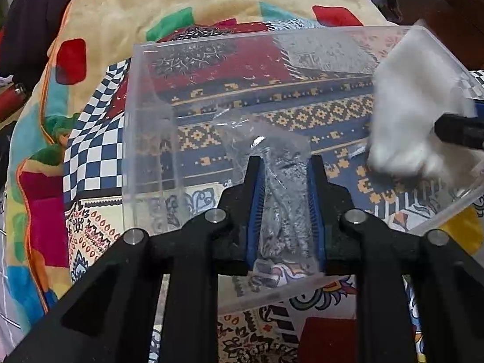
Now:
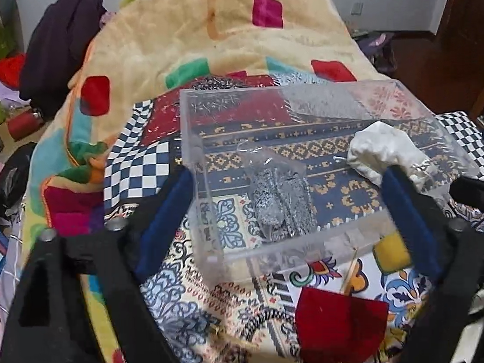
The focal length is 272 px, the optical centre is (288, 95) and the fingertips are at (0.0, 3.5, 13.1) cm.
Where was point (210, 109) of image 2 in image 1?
[189, 66]
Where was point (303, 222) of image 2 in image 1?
[307, 231]
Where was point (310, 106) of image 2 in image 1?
[313, 58]
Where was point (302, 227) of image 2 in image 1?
[305, 239]
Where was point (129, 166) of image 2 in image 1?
[88, 147]
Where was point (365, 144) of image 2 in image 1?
[386, 104]
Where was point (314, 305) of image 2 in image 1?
[322, 339]
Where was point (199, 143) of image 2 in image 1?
[169, 112]
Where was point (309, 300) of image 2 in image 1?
[315, 333]
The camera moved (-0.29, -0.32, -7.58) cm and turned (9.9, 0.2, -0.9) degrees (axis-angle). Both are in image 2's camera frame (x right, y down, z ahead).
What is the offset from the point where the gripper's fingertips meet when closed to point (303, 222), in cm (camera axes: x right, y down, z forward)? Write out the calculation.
In image 1: (307, 231)
Lens distortion: large, but it mostly cancels out here
Corrected for the turn = (307, 231) rotated by (-9.9, -0.2, 0.9) degrees = (305, 296)
Disparity in y = 296 - 222 = 74 px
Pixels from centre = 296 - 95 = 201 px
Depth = (focal length * move down - pixels from centre * move ahead) / disparity = (272 * (-0.32) - 201 * (-7.58)) / 74 = (-87.04 - (-1523.58)) / 74 = 1436.54 / 74 = 19.4 cm
Right of the camera ~ 1.1 cm
Down from the camera ~ 9.8 cm
Offset = (right, down, depth) - fingertips = (1.1, 9.8, 19.4) - (0.0, 3.5, 13.1) = (1.1, 6.3, 6.3) cm
Would closing now pinch that exact spot? no
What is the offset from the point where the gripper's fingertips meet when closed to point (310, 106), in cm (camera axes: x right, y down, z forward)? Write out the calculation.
In image 1: (313, 58)
Lens distortion: small
Corrected for the turn = (313, 58) rotated by (-9.9, -0.2, 0.9) degrees = (312, 106)
Disparity in x = 312 - 310 = 2 px, too small to triangulate
Depth ~ 31.1 cm
Right of the camera = (x - centre x) * depth / focal length = (310 - 288) * 31.1 / 272 = 2.5 cm
Down from the camera = (y - centre y) * depth / focal length = (106 - 95) * 31.1 / 272 = 1.3 cm
Offset = (right, down, depth) - fingertips = (2.5, 1.3, 31.1) - (0.0, 3.5, 13.1) = (2.5, -2.2, 18.0) cm
Would closing now pinch that exact spot? no
